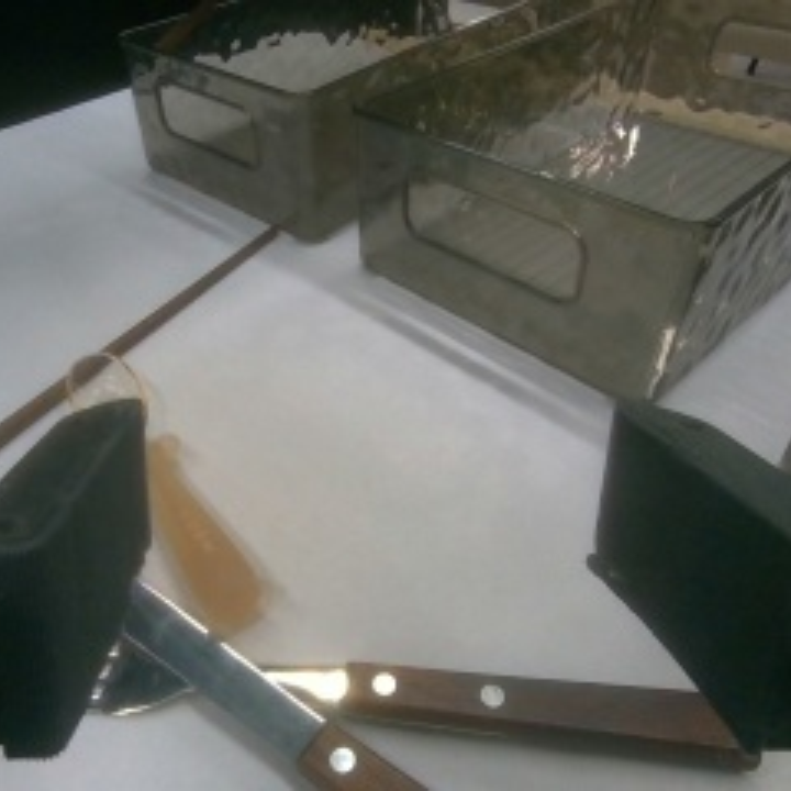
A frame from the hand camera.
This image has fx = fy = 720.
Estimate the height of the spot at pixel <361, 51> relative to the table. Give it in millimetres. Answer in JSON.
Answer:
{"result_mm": 16}
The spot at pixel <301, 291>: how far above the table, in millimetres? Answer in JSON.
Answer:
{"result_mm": 0}
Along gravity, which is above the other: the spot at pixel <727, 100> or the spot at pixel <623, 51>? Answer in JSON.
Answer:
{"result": "spot at pixel <623, 51>"}
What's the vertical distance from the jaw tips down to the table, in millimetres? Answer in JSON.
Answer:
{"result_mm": 108}
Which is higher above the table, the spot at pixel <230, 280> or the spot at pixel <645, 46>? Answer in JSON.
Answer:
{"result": "spot at pixel <645, 46>"}
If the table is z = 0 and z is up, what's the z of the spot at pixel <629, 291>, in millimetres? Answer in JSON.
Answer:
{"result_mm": 48}
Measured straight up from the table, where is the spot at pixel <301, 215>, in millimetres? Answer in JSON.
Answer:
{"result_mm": 15}
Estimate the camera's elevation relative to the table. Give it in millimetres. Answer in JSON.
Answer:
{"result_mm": 189}
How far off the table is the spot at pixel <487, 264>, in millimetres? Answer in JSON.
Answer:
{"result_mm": 34}
